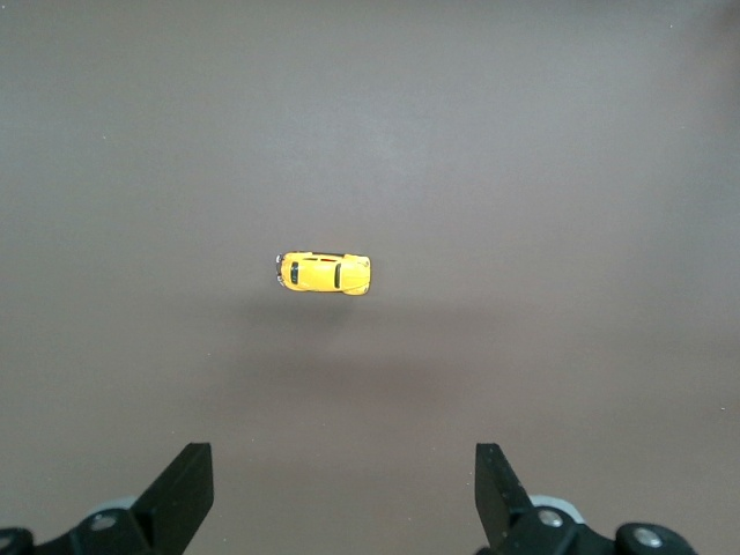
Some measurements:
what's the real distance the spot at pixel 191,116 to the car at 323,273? 24.2 centimeters
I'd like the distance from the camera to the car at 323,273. 51.8 centimeters
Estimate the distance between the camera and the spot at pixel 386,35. 51.2 centimeters
